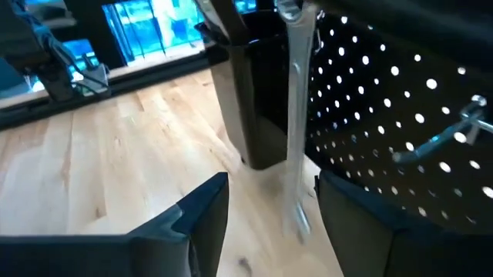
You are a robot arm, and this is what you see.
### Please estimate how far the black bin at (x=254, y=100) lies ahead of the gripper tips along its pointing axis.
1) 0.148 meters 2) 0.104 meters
2

